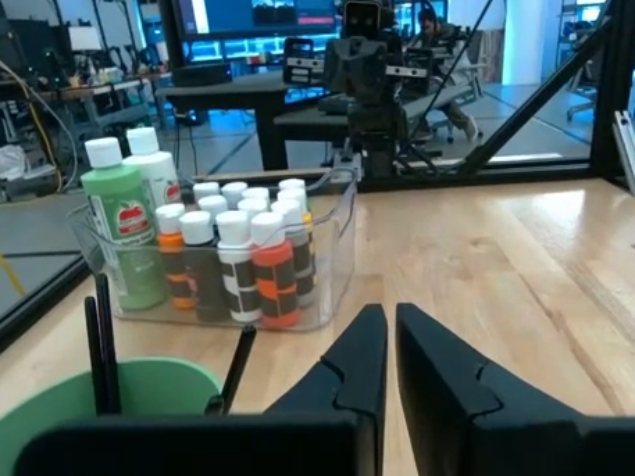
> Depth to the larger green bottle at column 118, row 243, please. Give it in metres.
0.421
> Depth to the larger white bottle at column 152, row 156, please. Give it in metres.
0.461
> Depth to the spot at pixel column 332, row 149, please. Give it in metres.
1.086
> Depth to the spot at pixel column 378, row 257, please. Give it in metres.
0.512
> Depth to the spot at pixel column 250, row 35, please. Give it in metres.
1.272
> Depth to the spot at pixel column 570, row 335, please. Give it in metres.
0.349
